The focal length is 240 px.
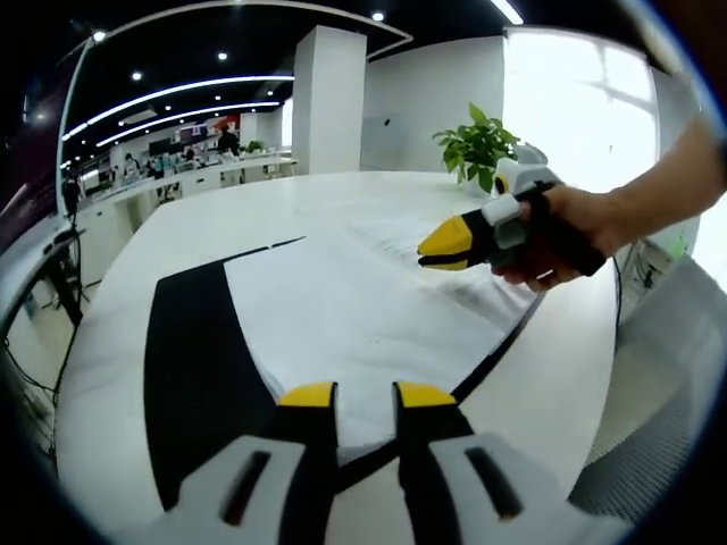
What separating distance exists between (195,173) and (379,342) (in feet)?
7.961

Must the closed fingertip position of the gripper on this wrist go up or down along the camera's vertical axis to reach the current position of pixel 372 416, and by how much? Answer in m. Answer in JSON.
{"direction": "down", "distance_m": 0.032}

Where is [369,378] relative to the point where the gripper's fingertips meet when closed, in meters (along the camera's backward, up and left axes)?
(-0.041, -0.016, 0.001)

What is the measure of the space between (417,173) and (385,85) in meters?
2.849

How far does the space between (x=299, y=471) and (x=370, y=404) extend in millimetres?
98

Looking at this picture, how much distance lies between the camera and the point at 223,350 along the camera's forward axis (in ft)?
0.555

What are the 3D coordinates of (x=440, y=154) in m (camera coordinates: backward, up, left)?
(-2.596, 1.450, -0.915)

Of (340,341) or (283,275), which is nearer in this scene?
(340,341)

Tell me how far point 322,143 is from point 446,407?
2.969 meters

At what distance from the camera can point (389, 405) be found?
0.450ft

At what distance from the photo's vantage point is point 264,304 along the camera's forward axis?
0.730ft

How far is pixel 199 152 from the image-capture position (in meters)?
3.392

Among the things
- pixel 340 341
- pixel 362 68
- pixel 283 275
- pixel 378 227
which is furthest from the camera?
pixel 362 68

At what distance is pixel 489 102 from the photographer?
1875 millimetres

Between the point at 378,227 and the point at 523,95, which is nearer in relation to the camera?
the point at 378,227

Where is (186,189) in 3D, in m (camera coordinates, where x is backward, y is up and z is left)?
(-1.627, 0.760, 1.628)

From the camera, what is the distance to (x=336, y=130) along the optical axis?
8.341 feet

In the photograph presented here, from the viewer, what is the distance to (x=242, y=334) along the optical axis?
7.41 inches

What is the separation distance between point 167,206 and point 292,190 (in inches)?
20.40

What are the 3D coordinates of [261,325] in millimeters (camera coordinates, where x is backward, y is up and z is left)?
(-198, -48, 94)

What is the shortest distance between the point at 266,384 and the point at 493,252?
0.724 ft

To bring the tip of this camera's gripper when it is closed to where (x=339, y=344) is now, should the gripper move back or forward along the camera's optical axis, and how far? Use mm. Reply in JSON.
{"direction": "forward", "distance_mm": 68}

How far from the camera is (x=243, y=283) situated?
25.4cm

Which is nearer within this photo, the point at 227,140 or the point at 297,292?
the point at 297,292

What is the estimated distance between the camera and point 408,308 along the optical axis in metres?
0.222

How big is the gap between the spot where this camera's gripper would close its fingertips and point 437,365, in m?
0.071

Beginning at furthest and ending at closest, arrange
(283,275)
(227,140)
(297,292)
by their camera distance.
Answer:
1. (227,140)
2. (283,275)
3. (297,292)
